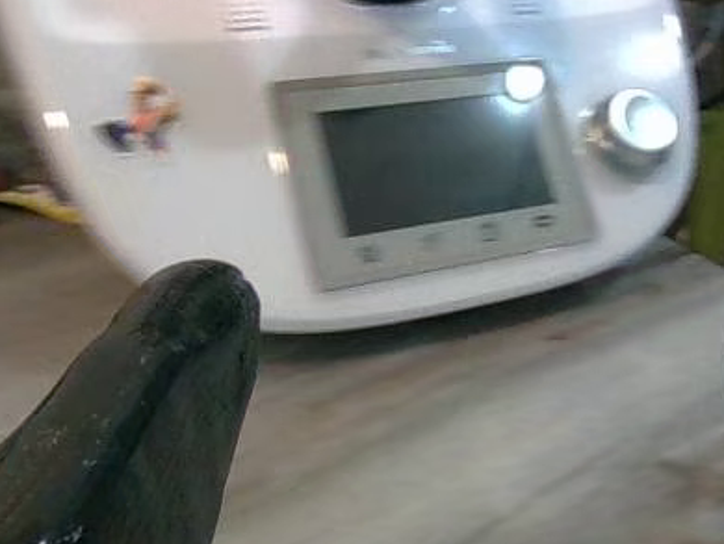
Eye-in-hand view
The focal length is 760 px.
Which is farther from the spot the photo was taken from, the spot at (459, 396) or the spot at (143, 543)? the spot at (459, 396)
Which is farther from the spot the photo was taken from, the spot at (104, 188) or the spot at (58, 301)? the spot at (58, 301)
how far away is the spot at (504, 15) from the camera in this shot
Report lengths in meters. approx. 0.333 m
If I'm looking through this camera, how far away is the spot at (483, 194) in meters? approx. 0.302 m
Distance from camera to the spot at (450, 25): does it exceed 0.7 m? no
